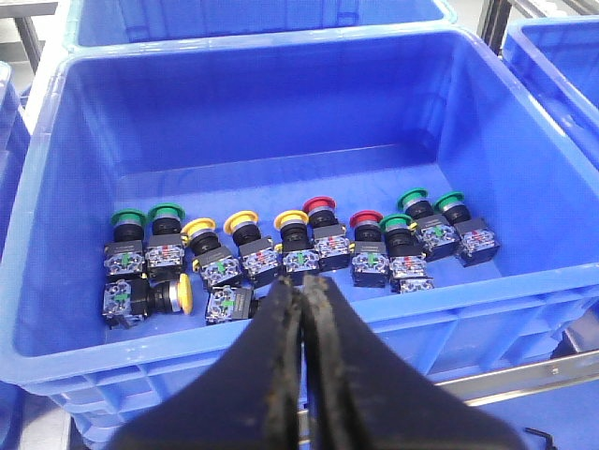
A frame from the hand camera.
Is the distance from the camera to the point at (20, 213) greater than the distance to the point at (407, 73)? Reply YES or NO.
NO
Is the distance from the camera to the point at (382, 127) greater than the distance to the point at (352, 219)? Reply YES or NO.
YES
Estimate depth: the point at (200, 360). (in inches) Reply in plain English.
Estimated at 10.9 inches.
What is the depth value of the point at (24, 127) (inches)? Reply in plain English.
The camera is 17.4 inches from the point at (24, 127).
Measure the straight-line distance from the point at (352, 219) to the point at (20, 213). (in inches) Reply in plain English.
It's about 12.2 inches.
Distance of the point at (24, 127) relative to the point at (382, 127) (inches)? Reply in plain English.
Straight line: 15.6 inches.
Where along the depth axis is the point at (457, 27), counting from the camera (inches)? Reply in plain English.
19.6 inches, roughly.
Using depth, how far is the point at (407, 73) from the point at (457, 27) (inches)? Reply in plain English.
I'd say 2.7 inches.
